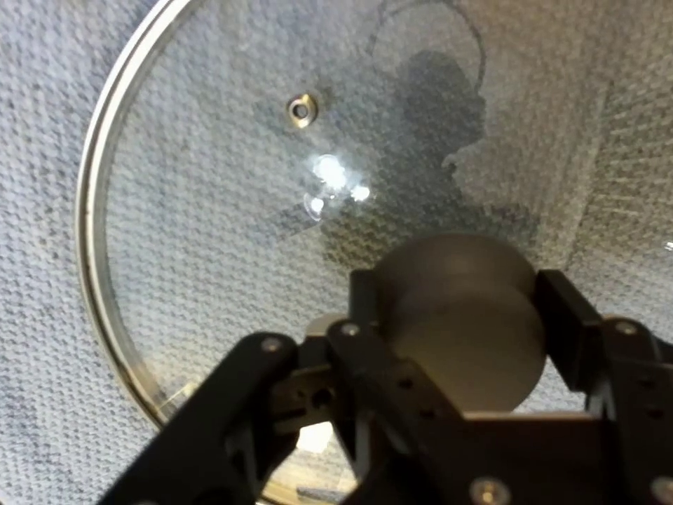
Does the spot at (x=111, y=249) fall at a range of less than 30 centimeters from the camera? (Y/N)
Y
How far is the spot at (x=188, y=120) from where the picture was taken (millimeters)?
184 millimeters
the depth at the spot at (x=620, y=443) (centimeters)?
8.0 centimeters
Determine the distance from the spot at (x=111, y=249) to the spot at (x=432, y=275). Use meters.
0.127 meters
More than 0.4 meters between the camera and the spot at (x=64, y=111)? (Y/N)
N
